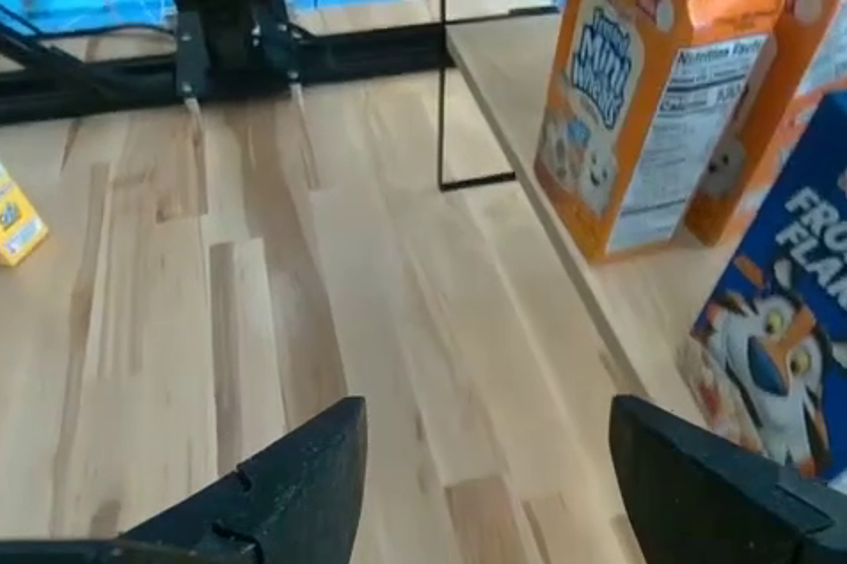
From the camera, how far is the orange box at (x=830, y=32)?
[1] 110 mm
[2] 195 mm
[2]
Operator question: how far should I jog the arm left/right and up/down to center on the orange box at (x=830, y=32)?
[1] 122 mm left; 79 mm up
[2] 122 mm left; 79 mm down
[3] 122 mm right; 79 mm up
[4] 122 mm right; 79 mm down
[3]
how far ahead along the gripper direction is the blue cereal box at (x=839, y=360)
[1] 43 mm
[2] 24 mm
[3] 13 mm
[1]
